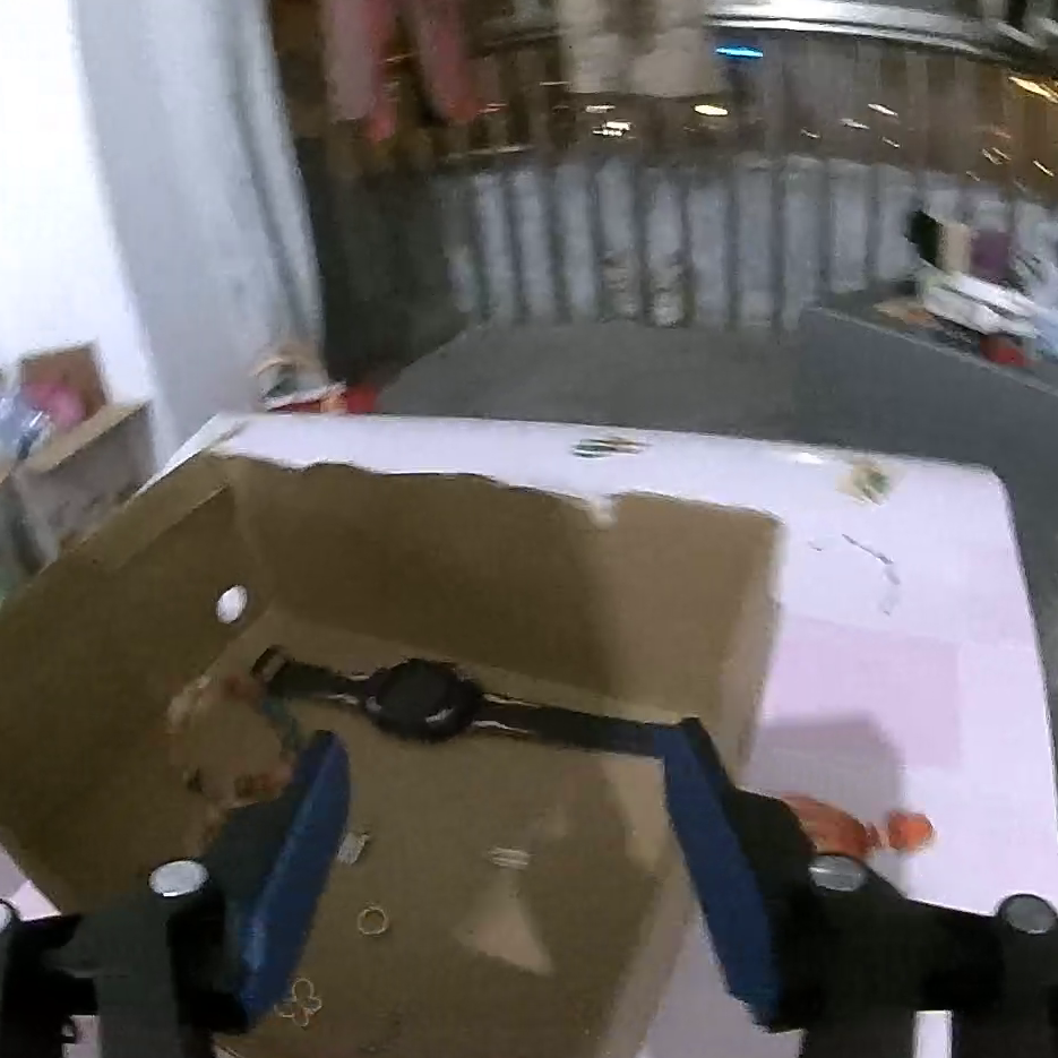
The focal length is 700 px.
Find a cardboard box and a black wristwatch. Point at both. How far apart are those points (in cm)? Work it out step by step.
Cardboard box: at (481, 1037), depth ≈ 19.8 cm
Black wristwatch: at (418, 699), depth ≈ 31.3 cm
Gap across the image ≈ 10.5 cm
Depth gap = 31.3 - 19.8 = 11.5 cm
Total distance = √(gap across the image² + depth gap²) = √(10.5² + 11.5²) = 15.6 cm
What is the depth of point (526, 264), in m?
2.243
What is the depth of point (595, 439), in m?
0.526
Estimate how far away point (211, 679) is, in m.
0.358
